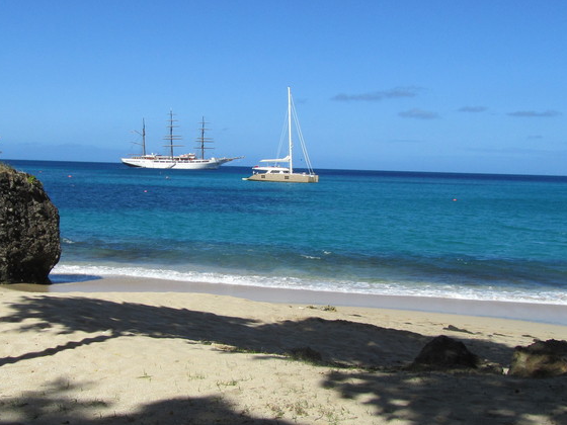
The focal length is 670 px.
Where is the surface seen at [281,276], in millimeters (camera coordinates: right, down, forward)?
(-68, 1836, 19063)

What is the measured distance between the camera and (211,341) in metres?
9.06

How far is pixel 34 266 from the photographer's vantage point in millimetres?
14096

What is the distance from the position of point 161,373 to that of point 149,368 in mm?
211

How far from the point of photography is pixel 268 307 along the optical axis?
13.0 m

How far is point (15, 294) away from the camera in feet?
36.2

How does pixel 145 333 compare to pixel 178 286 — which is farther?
pixel 178 286

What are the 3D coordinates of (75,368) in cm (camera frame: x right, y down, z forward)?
(-202, 152, 628)

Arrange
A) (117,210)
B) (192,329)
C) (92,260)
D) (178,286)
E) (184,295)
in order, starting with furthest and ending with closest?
(117,210) → (92,260) → (178,286) → (184,295) → (192,329)

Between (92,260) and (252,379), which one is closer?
(252,379)

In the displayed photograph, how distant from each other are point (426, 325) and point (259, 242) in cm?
1399

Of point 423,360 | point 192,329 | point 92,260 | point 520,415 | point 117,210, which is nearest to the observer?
point 520,415

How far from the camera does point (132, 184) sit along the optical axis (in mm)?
77326

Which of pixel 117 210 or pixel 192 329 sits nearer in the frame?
pixel 192 329

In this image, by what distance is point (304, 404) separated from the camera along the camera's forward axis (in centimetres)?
563

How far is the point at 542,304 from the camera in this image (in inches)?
664

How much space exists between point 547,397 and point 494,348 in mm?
5011

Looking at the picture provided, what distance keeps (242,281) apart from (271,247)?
725 cm

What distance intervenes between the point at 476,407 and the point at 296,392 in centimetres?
149

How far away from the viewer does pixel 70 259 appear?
20.5m

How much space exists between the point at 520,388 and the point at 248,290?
10.8 meters

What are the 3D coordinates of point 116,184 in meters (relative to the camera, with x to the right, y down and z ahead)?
(-19.36, -3.22, 76.33)

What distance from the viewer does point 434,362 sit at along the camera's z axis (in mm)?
8106
